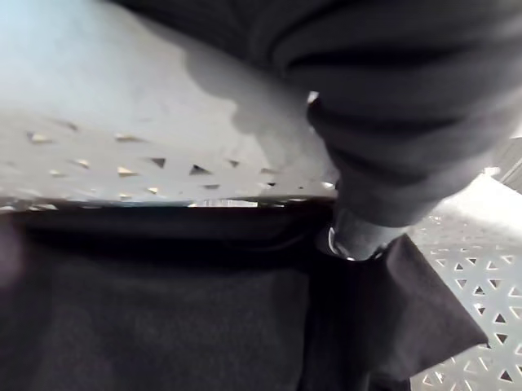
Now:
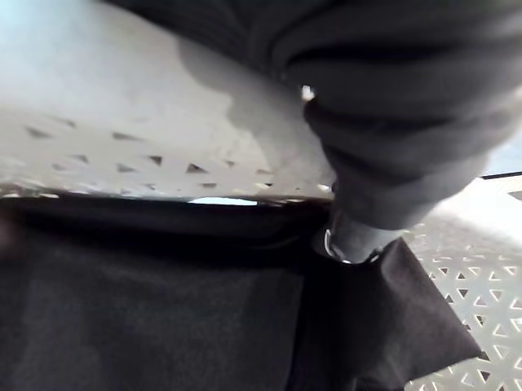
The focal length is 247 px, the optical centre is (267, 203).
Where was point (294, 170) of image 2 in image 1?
moved
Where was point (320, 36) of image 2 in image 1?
on the gripper
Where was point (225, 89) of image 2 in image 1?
moved
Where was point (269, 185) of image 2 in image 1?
moved
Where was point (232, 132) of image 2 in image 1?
moved
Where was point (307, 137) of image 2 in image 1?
moved
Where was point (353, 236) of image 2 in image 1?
on the gripper
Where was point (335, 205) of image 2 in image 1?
on the gripper
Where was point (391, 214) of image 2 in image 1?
on the gripper
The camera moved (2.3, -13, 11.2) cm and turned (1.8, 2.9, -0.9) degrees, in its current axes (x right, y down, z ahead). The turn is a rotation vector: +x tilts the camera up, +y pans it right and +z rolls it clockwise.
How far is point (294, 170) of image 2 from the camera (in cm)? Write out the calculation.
Same point in image 1: it moved, so can't triangulate
Depth by eye ≈ 8.8 cm
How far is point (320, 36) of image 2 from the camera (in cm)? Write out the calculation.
Same point in image 1: it moves with the camera, so can't triangulate
Depth by eye ≈ 4.7 cm
